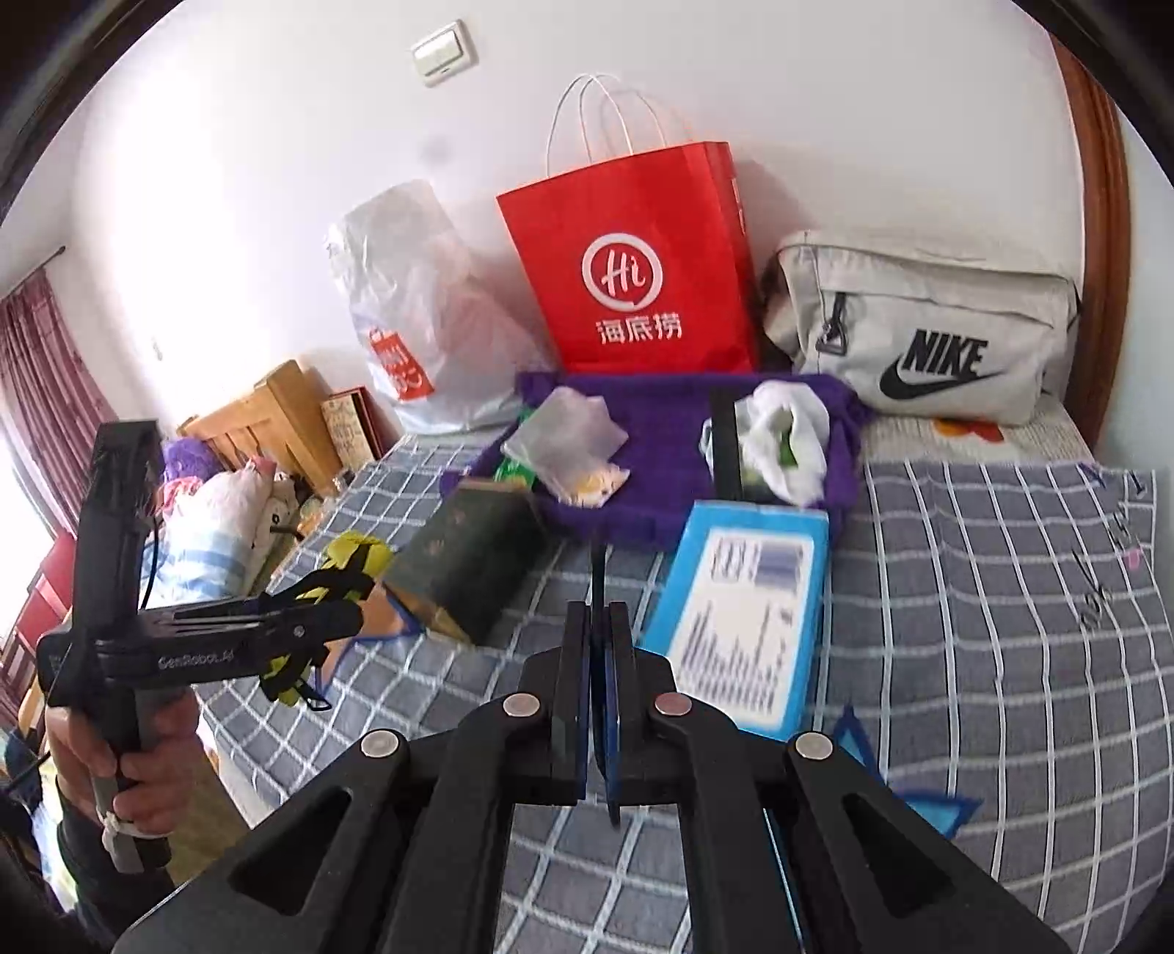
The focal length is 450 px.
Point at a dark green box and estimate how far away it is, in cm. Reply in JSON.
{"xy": [476, 564], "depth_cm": 30.9}
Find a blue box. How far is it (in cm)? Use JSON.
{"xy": [740, 607], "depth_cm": 22.2}
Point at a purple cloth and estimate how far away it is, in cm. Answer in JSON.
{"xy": [661, 470], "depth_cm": 40.7}
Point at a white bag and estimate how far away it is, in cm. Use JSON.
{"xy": [777, 434], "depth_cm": 32.6}
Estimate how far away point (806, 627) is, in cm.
20.3
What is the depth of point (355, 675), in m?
0.323
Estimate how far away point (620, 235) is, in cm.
38.4
